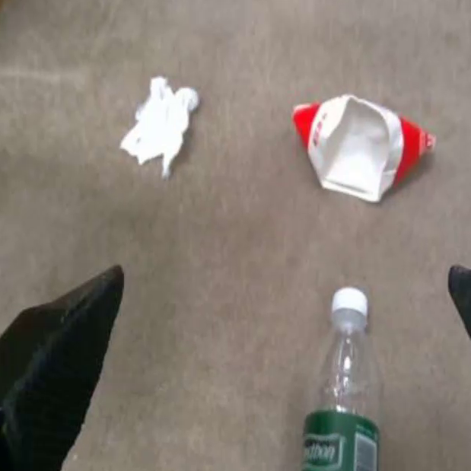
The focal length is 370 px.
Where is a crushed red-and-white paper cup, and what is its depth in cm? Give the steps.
Pixel: (362, 145)
Endpoints: (295, 126), (411, 167)
Apparent span = sqrt((411 - 295)^2 + (167 - 126)^2) = 123 px
Real span: about 11.4 cm
Distance = focal length * real span / apparent span = 370 * 11.4 / 123 = 34.3 cm
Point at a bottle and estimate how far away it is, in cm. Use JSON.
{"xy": [347, 400], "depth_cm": 27.7}
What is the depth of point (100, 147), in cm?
39.6
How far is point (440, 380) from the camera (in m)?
0.28
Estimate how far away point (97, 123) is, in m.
0.41
